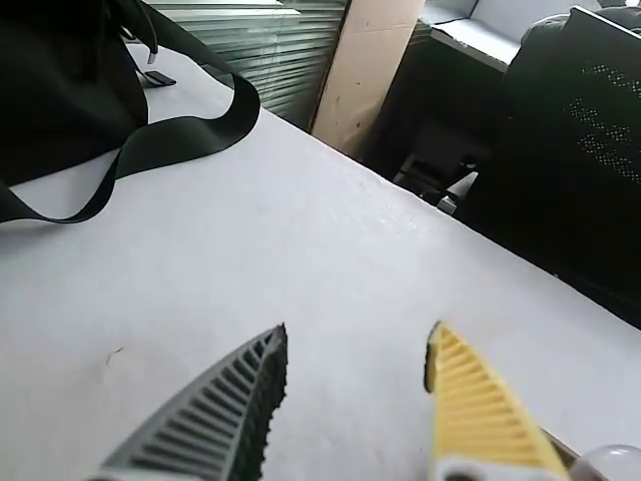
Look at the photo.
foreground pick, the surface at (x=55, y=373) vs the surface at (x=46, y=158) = surface at (x=55, y=373)
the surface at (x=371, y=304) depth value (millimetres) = 286
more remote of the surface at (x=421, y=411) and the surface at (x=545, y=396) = surface at (x=545, y=396)
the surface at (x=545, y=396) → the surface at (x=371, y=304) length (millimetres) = 125
